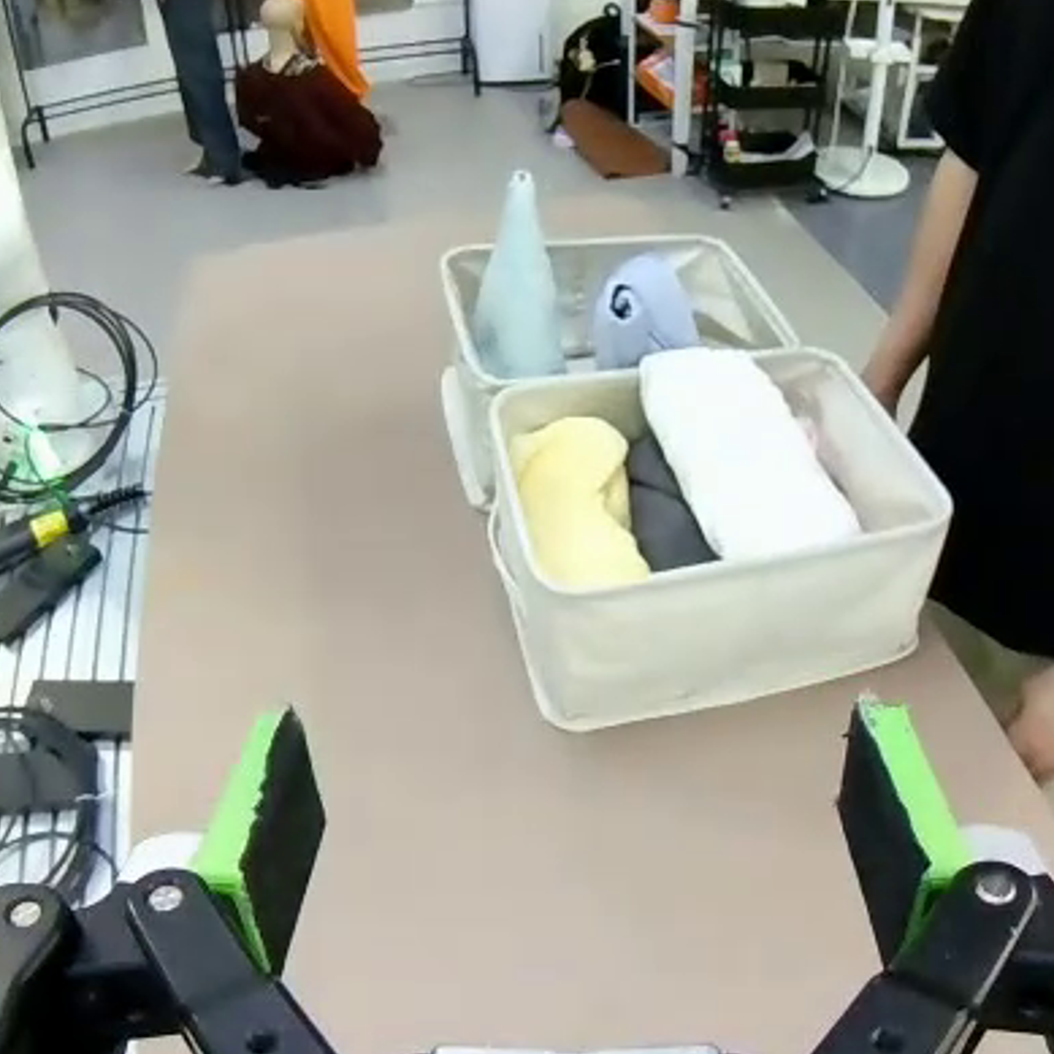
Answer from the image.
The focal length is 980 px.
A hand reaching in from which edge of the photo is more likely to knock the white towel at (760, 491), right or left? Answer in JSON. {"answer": "right"}
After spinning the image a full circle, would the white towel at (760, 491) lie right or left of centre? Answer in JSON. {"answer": "right"}
